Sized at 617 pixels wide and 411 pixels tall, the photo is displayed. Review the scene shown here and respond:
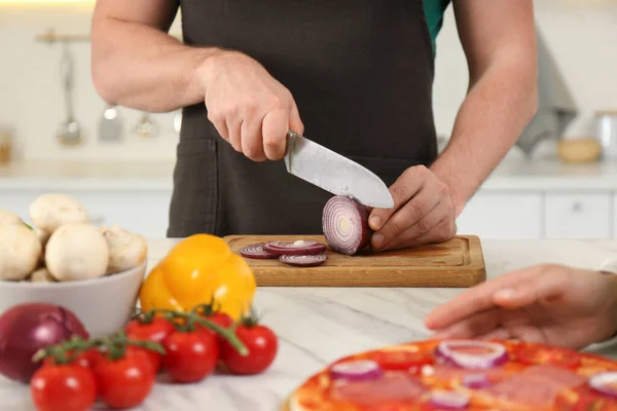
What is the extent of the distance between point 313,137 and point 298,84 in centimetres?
11

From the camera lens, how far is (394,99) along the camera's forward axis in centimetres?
175

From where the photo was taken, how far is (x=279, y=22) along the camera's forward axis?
171cm

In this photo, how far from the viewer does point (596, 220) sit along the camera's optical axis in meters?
2.77

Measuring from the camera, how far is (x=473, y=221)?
2.84 meters

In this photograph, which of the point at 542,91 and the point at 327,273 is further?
the point at 542,91

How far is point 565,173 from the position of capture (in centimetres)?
293

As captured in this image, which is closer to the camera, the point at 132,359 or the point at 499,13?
the point at 132,359

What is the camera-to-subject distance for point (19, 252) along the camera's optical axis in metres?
0.83

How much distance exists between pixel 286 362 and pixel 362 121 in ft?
3.07

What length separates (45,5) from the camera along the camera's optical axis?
3.42 metres

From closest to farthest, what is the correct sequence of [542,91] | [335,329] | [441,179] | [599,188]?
[335,329]
[441,179]
[599,188]
[542,91]

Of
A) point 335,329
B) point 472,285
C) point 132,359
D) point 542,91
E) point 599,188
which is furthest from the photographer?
point 542,91

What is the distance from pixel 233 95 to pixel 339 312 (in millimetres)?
451

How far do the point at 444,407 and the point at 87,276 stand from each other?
1.30 feet

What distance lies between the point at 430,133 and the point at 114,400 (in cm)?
124

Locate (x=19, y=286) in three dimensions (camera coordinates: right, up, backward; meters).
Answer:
(-0.29, -0.08, -0.83)

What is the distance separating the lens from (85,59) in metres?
3.54

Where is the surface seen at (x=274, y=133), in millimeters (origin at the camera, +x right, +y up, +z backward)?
(-55, 115, -1295)

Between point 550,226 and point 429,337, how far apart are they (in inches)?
77.1

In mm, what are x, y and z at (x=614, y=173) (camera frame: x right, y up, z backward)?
(1089, 115, -2900)

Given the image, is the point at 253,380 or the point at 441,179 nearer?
the point at 253,380

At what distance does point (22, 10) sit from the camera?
3525 millimetres
